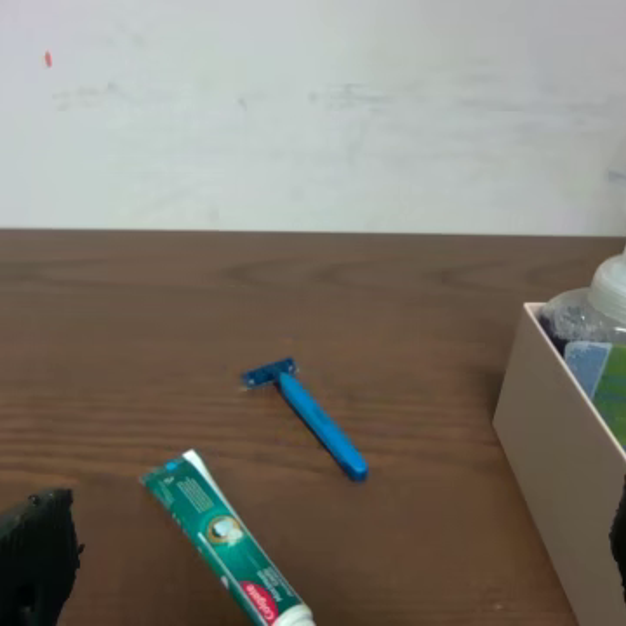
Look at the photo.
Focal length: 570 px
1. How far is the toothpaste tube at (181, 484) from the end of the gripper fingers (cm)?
23
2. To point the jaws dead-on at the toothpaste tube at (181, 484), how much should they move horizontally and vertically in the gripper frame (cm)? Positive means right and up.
-8, -14
